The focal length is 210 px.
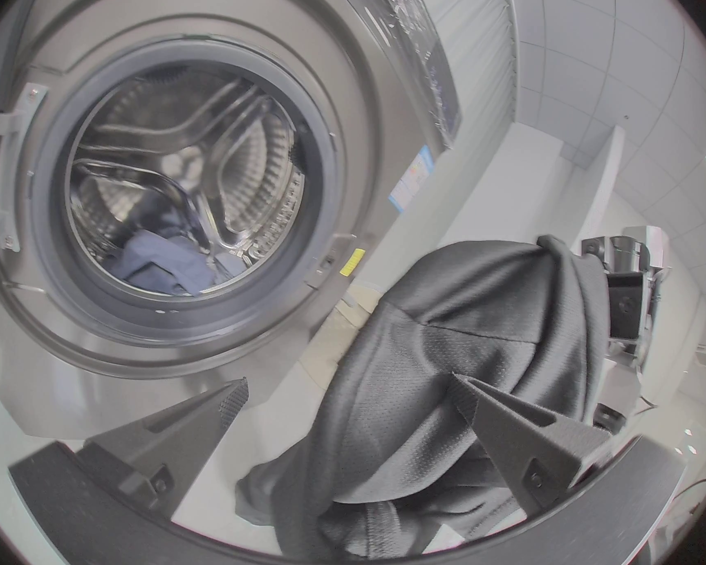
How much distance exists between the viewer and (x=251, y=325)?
0.305 meters

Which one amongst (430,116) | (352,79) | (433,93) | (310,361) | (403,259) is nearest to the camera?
(352,79)

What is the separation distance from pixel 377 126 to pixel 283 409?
68.7 cm

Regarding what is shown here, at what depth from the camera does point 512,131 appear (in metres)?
2.007

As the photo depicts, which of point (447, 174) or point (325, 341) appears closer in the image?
point (325, 341)

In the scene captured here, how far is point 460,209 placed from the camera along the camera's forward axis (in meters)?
2.289

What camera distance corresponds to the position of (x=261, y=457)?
0.387 m

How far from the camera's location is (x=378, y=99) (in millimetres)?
191

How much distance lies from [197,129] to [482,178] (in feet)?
9.480

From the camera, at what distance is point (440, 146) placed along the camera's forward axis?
31.7 cm

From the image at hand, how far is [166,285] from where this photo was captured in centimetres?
23.7

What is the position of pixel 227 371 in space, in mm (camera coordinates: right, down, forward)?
(-216, 158, 320)

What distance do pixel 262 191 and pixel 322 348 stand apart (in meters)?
0.520

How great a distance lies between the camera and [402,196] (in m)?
0.339

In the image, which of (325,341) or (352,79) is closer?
(352,79)

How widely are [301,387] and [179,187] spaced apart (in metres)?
0.659

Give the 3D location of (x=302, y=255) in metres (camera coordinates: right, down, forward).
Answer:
(-0.069, -0.037, 0.286)

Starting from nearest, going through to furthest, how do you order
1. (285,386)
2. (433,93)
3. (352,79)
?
(352,79)
(433,93)
(285,386)

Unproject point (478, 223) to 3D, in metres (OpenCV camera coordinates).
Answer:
(1.481, -0.676, 2.239)

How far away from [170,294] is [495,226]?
278.1cm

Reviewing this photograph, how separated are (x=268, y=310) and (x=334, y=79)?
0.308 meters

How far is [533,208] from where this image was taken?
1948 mm
